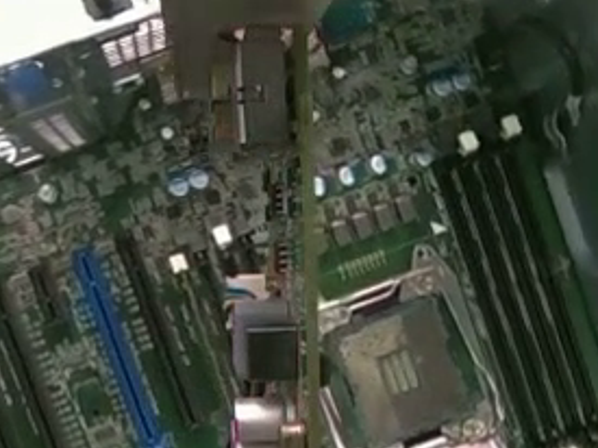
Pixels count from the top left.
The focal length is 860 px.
> How far does the camera sit from the CPU socket near x=394, y=377, in centimetres? Reply in plain English.
Looking through the camera, the CPU socket near x=394, y=377 is about 39.2 cm away.
> Guess how far the spot at x=588, y=220 is from the lens. Answer in centimetres. Reply in plain English.
The estimated depth of the spot at x=588, y=220 from the camera is 38.5 cm.
> From this vantage point, how far off is the spot at x=564, y=164, in centimetres? Reply in plain English.
From the lens, the spot at x=564, y=164 is about 39.1 cm away.
> From where this photo was taken, how far away is the spot at x=35, y=427, in centimetres? Reply in plain English.
The spot at x=35, y=427 is at a depth of 36.7 cm.
> Say the depth of the spot at x=44, y=327. Answer in centimetres. Reply in plain English.
In this image, the depth of the spot at x=44, y=327 is roughly 37.2 cm.
> What's the camera depth reading for the spot at x=590, y=120, in centimetres? Reply in plain English.
The distance from the camera to the spot at x=590, y=120 is 35.3 cm.
